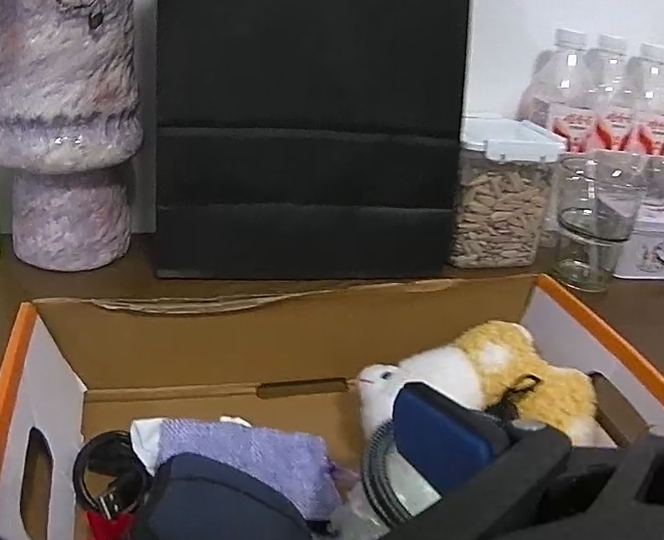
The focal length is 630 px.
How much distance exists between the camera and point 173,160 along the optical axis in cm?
48.3

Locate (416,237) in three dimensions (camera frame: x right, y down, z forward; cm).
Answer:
(7.5, -2.8, 55.1)

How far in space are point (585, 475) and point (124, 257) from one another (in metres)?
0.508

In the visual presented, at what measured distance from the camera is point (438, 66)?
487 millimetres

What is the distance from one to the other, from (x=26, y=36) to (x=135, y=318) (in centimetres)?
24.3

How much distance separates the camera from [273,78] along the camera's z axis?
0.476 m

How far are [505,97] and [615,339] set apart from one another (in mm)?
366

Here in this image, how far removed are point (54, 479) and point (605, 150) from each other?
59.6cm

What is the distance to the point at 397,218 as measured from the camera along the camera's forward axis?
0.540 m

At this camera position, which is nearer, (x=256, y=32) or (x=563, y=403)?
(x=563, y=403)

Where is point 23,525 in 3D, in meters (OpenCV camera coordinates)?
(-0.116, 0.104, 0.212)

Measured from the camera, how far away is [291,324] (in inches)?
14.68

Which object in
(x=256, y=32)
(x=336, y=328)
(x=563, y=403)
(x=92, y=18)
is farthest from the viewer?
(x=256, y=32)

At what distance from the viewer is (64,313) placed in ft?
1.076

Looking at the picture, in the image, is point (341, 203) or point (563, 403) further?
point (341, 203)

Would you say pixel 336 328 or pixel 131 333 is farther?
pixel 336 328

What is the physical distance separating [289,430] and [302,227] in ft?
0.699

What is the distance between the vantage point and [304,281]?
0.542m

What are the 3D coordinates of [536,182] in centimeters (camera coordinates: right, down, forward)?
(19.2, -7.7, 56.0)

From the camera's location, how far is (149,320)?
346mm

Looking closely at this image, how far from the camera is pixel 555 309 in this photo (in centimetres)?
39.3

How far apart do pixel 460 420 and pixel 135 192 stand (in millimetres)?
488

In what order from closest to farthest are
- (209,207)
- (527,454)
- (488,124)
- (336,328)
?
(527,454), (336,328), (209,207), (488,124)
